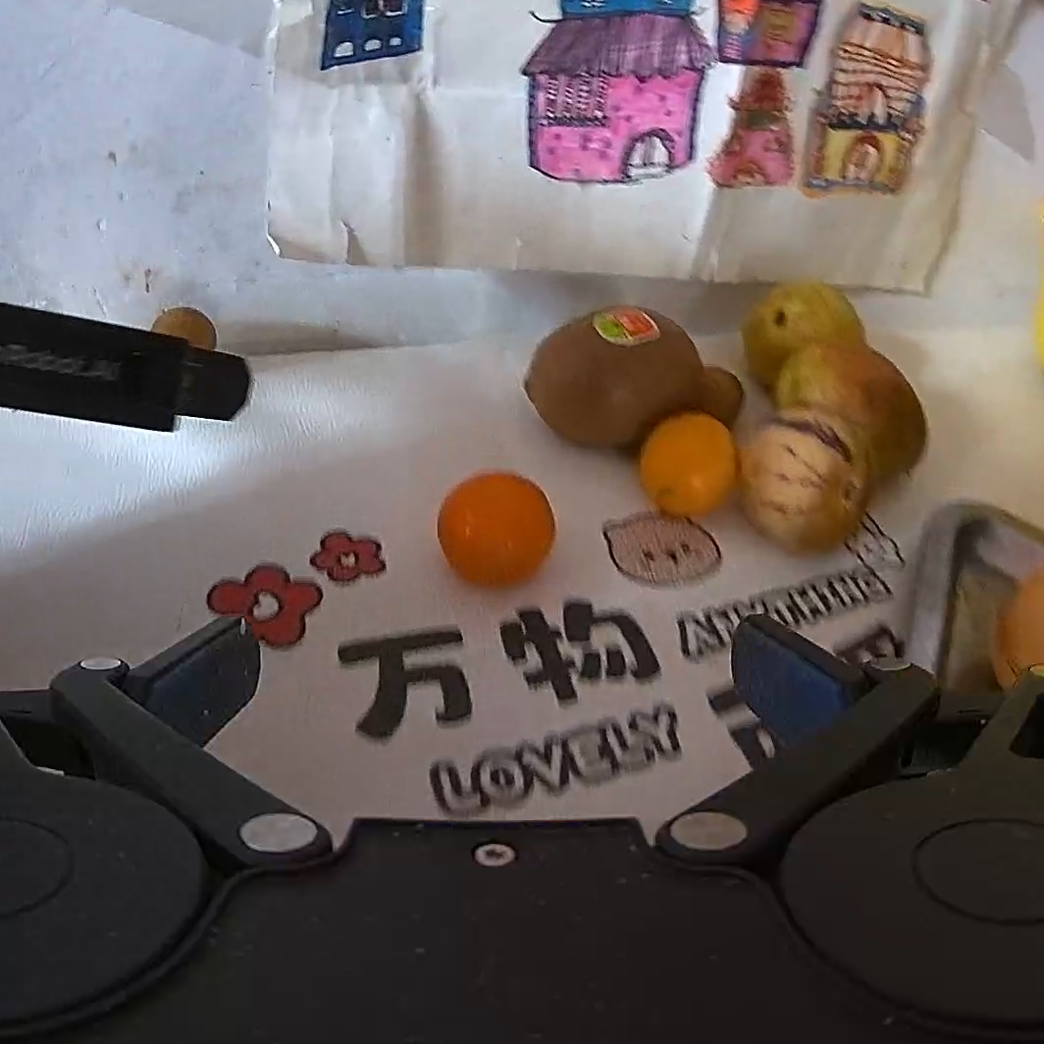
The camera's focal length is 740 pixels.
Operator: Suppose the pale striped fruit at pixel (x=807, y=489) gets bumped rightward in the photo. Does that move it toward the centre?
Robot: no
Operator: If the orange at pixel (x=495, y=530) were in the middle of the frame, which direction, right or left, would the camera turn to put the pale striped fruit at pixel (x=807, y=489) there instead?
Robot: right
